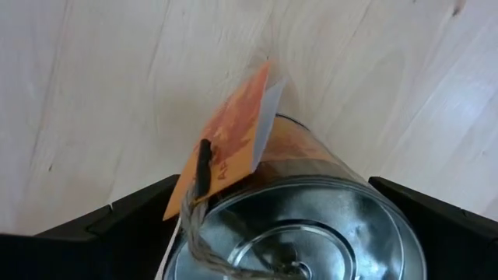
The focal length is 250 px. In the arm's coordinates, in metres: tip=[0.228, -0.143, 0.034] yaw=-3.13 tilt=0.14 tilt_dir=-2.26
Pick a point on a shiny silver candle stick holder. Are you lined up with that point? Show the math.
Shiny silver candle stick holder: pixel (312, 210)
Where the gripper would land: (274, 186)
Gap right in the picture ≈ 0.004 m
Gap up in the picture ≈ 0.008 m, ignoring height (the point only appears below the landing spot because of the viewpoint)
Picture right, in the arm's axes = (cos(yaw), sin(yaw)) = (cos(-3.13), sin(-3.13)) = (-1.000, -0.012)
Picture up, in the arm's axes = (-sin(yaw), cos(yaw)) = (0.012, -1.000)
Move = gap right · picture right + gap up · picture up = 0.004 · (-1.000, -0.012) + 0.008 · (0.012, -1.000) = (-0.004, -0.008) m
Goal = tip + move = (0.228, -0.143) + (-0.004, -0.008) = (0.224, -0.151) m
Length of the move = √((-0.004)² + (-0.008)²) = 0.009 m
Lined up (within 0.02 m)? 0.009 < 0.02, so yes
